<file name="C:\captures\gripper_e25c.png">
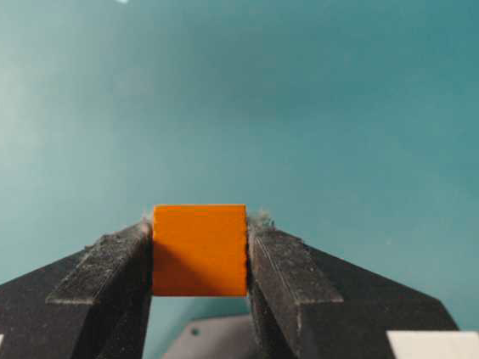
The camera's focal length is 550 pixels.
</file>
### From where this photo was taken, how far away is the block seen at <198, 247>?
14.1 cm.

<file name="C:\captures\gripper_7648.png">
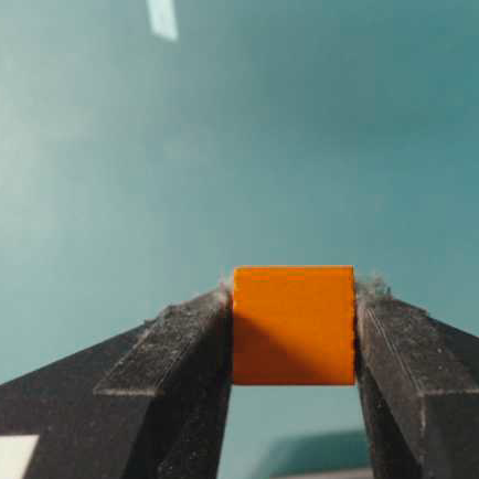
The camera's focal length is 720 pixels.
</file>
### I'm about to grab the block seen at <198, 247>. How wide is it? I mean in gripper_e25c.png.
2.4 cm.

